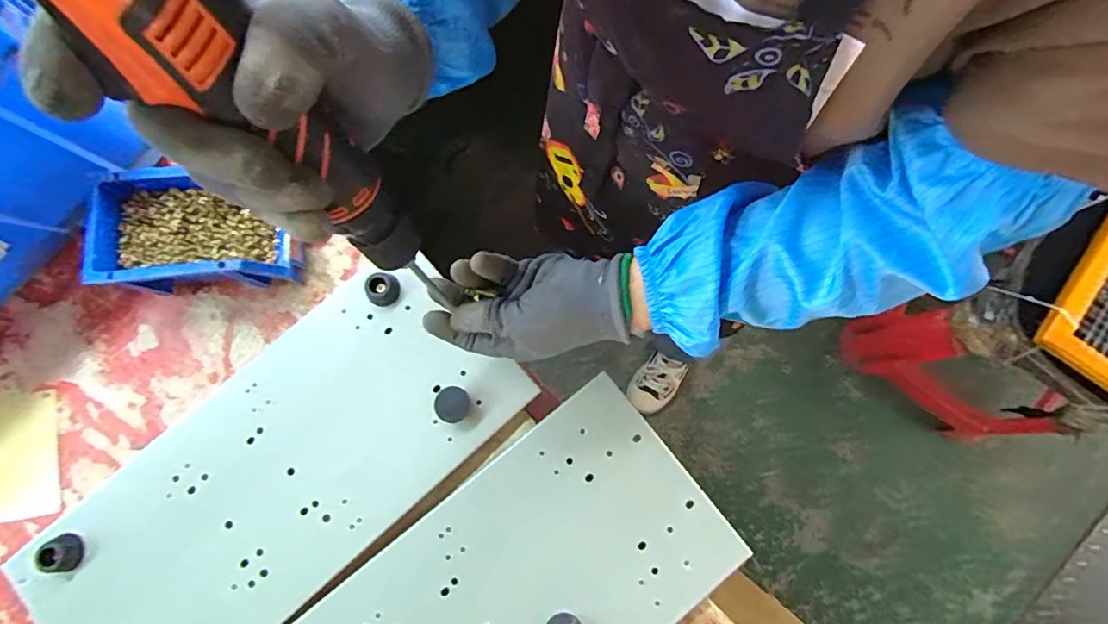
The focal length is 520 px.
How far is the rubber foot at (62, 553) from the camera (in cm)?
43.1
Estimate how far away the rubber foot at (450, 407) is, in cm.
45.3
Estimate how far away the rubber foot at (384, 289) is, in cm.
47.2
